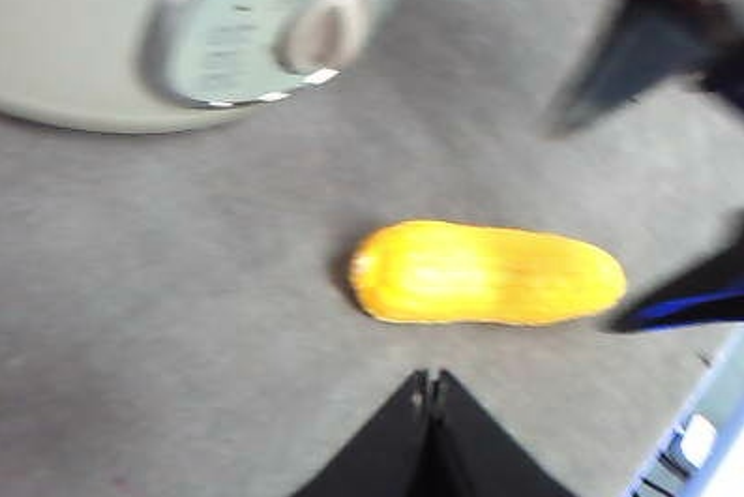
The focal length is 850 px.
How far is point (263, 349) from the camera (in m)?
0.339
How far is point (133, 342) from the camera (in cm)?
31.9
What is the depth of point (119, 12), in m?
0.271
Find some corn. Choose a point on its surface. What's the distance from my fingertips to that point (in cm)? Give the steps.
Where the fingertips would meet: pixel (429, 400), depth ~ 13.3 cm
Corn: pixel (418, 272), depth ~ 35.0 cm
Forward = object depth - fingertip depth = 35.0 - 13.3 = 21.7 cm
Right of the fingertips ~ -0.5 cm
Down from the fingertips ~ -0.8 cm
Total distance = sqrt(forward**2 + right**2 + down**2) = sqrt(21.7**2 + (-0.5)**2 + (-0.8)**2) = 21.7 cm
